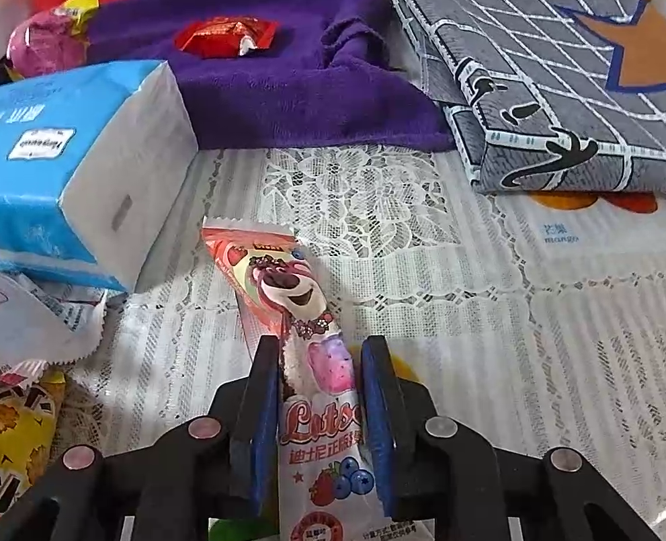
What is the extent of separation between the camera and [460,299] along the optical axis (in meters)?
0.139

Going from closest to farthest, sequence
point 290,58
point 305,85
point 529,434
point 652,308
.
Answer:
point 529,434 < point 652,308 < point 305,85 < point 290,58

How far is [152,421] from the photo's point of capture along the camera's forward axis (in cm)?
11.5

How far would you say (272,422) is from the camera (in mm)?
88

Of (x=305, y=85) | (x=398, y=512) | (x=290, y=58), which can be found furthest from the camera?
(x=290, y=58)

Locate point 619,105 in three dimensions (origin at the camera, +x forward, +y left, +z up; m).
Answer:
(0.184, -0.168, 0.092)

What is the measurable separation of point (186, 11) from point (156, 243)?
27.0cm

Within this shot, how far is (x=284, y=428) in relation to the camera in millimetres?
99

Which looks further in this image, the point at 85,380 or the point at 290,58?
the point at 290,58

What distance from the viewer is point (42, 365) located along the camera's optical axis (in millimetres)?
97

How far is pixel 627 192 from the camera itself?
167 millimetres

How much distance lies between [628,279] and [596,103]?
97 mm

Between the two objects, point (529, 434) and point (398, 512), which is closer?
point (398, 512)

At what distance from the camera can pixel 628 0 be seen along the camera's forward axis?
24.0 cm

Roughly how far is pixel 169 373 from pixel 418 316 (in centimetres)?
8.4

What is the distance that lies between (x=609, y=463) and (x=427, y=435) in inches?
3.06

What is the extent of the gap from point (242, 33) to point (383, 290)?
206 mm

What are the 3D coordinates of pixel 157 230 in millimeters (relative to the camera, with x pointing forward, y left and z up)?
(157, 71, 16)

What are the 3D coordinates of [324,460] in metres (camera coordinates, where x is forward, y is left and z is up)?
(0.095, 0.002, -0.047)

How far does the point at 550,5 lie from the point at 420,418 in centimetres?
34.8

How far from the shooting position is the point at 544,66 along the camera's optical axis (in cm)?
18.8

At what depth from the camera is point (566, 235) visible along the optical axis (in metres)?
0.153

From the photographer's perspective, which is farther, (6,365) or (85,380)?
(85,380)
